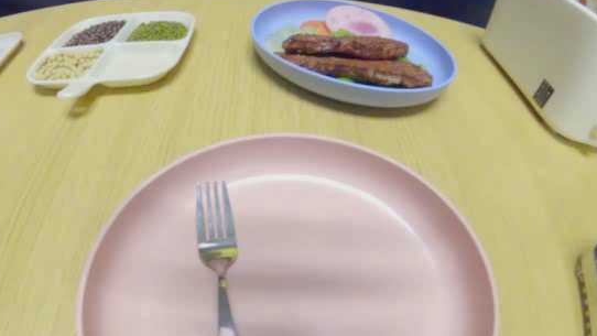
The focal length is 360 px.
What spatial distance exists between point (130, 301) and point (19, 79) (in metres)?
0.325

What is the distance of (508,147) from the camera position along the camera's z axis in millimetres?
301

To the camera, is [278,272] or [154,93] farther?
[154,93]

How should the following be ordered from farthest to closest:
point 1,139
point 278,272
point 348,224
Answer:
1. point 1,139
2. point 348,224
3. point 278,272

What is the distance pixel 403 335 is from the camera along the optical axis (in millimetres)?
156

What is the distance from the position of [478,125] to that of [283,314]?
0.278 meters

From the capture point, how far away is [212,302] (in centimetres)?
15.7

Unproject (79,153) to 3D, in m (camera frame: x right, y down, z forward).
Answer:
(-0.155, -0.015, 0.221)

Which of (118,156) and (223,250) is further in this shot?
(118,156)

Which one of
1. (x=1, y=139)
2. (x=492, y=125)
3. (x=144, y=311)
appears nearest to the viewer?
(x=144, y=311)

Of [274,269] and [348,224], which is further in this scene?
[348,224]

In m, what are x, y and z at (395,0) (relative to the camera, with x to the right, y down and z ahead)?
(0.210, -0.376, 0.607)

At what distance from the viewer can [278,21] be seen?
364 mm

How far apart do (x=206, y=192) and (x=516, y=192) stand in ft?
0.804

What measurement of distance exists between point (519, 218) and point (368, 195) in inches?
5.36

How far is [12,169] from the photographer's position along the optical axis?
201 millimetres

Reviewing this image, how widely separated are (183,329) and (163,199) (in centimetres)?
8.1

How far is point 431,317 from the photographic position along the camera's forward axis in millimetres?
164

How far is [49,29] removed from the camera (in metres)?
0.378

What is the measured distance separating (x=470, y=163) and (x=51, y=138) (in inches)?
13.37

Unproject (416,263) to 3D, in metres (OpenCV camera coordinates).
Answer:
(0.069, 0.059, 0.187)

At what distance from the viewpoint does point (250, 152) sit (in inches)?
8.31

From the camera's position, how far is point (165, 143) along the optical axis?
23.9 cm
